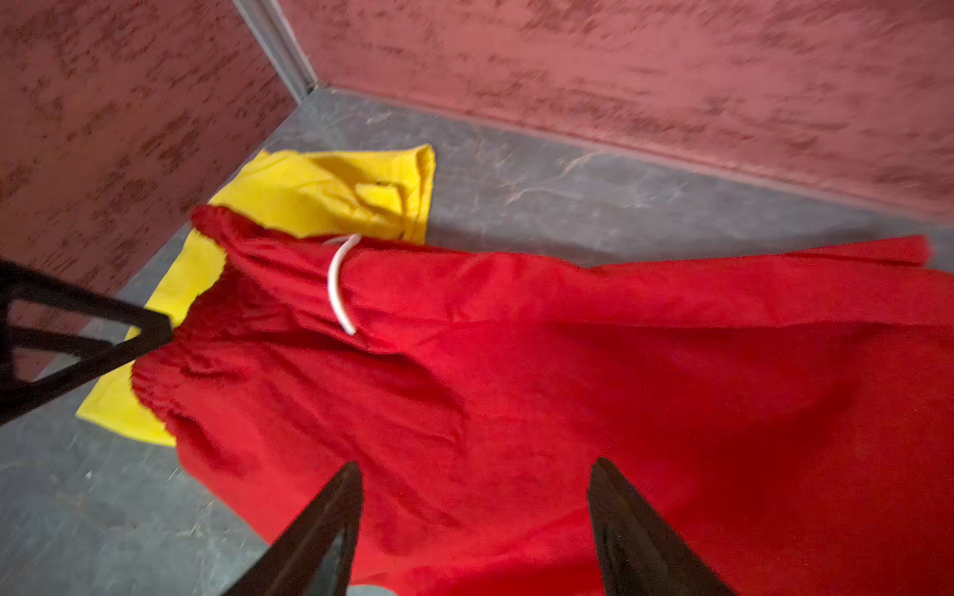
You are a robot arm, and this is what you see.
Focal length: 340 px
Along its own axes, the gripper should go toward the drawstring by 7.8cm left and 1.3cm up.
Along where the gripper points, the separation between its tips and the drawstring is 16.2cm.
